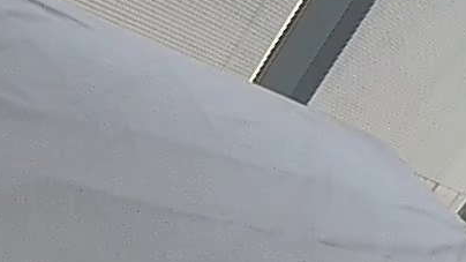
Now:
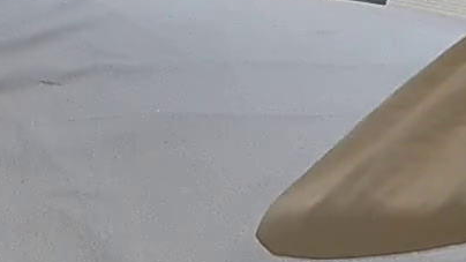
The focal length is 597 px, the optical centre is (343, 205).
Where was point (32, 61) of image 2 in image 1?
out of view
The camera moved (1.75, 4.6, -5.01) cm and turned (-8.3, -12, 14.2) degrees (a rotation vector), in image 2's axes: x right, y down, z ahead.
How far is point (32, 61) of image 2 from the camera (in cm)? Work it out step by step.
In image 1: out of view, so can't triangulate
Depth ~ 61.3 cm
